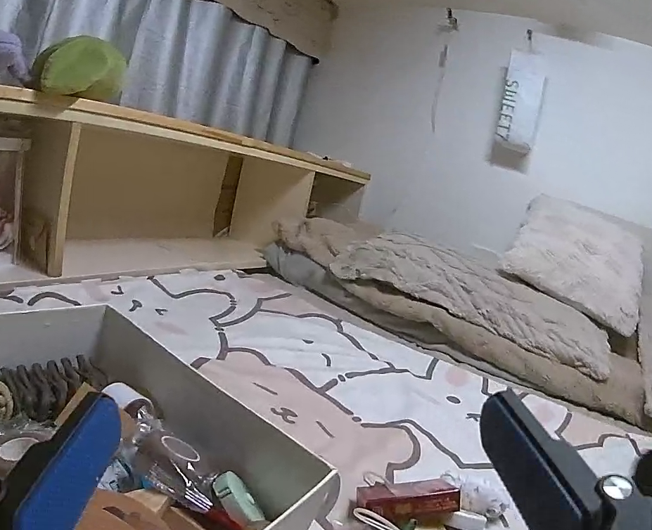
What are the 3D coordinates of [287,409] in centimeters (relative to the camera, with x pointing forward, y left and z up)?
(52.4, 4.7, -18.2)

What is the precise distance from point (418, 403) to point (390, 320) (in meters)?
0.33

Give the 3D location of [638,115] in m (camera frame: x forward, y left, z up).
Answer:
(0.994, -0.947, 0.448)

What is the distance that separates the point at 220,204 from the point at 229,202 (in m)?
0.04

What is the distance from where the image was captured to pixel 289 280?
1039 mm

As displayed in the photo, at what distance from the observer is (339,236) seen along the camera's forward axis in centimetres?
107.2

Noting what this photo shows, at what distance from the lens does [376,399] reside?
0.61 metres

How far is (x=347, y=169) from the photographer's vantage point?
1.31 m

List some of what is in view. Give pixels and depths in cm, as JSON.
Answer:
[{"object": "white box", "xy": [231, 409], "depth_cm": 29.7}, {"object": "red packet", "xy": [412, 498], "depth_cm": 33.3}]

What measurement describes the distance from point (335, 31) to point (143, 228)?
1.03 meters

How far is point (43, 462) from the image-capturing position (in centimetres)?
6.9

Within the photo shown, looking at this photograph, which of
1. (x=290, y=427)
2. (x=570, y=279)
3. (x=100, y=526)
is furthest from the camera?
(x=570, y=279)

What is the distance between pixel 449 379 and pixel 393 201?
0.79 m

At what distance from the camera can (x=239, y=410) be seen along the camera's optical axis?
0.29 m

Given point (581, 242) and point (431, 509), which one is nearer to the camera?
point (431, 509)

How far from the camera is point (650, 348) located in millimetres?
799

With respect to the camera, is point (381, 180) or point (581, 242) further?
point (381, 180)

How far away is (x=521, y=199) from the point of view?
1.21 meters
